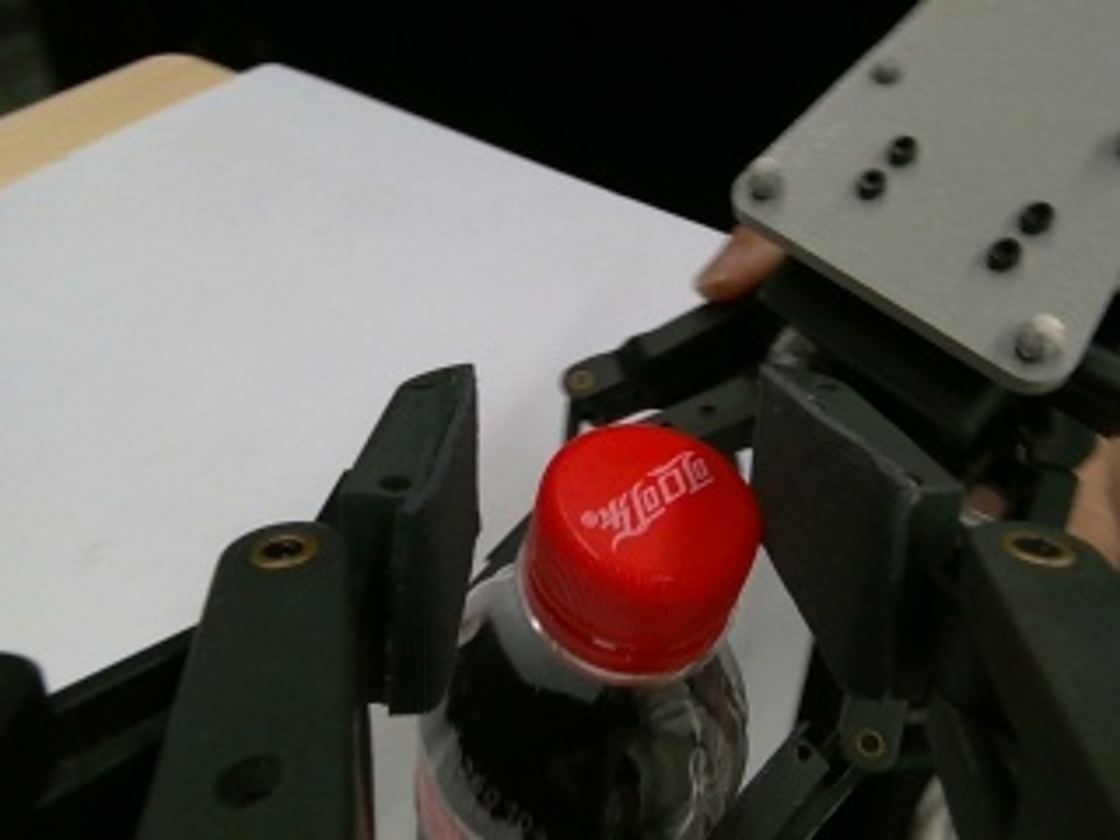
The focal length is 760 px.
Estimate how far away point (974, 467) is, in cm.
15.1
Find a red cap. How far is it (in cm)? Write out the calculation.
Pixel: (642, 544)
Endpoints: (610, 670), (669, 433)
Span in the image = sqrt((669 - 610)**2 + (670 - 433)**2) = 244 px
Actual span ~ 3.1 cm
Distance from the camera = focal length * actual span / span in the image = 760 * 3.1 / 244 = 9.7 cm
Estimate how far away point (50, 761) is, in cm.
6.2
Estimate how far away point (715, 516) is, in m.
0.09
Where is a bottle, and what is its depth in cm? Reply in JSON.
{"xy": [586, 729], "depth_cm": 9.8}
